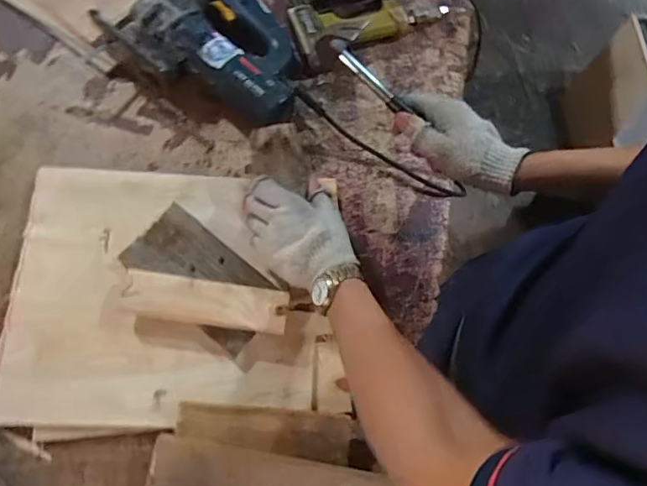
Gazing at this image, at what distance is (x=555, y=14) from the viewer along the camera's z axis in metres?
1.548

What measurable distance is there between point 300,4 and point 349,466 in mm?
582

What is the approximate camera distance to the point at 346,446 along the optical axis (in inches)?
22.17

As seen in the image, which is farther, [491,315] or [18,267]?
[18,267]

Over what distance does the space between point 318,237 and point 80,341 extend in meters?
0.289

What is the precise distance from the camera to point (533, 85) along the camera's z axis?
147.2 centimetres

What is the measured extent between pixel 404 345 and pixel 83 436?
0.373 metres

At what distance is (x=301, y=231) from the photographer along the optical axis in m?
0.540

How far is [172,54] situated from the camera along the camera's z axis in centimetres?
63.7

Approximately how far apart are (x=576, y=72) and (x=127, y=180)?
134.5 cm

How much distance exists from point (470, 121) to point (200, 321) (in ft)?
1.172

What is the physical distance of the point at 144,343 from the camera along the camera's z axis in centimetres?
59.0

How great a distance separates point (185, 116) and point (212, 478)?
434 mm

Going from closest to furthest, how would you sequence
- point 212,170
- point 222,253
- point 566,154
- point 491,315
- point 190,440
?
point 491,315
point 566,154
point 190,440
point 222,253
point 212,170

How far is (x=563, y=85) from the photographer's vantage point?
1.450 meters

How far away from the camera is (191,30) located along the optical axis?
0.642 m

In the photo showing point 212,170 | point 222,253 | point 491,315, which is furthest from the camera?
point 212,170

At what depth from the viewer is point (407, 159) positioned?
673 mm

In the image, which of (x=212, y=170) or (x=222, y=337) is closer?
(x=222, y=337)

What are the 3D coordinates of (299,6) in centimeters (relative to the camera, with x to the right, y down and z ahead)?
(-3.2, -32.1, 69.0)

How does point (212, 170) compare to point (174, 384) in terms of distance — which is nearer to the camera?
point (174, 384)

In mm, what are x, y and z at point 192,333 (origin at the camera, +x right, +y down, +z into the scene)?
(-145, 101, 590)

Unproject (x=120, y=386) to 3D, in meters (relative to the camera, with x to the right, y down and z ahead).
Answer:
(-0.218, 0.154, 0.576)
